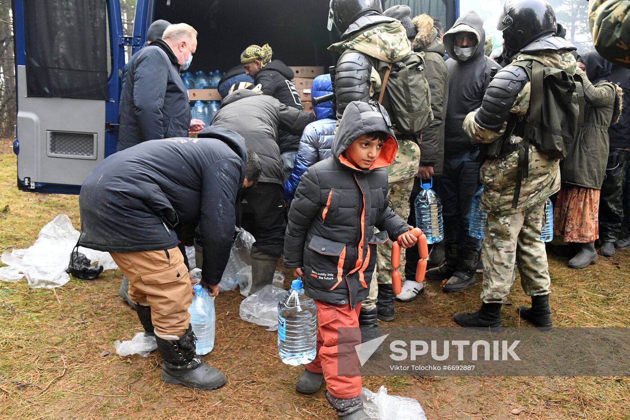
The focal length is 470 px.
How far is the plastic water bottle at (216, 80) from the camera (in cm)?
745.3
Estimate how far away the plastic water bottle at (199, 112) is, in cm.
632.8
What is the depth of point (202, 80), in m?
7.26
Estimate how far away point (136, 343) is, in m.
3.39
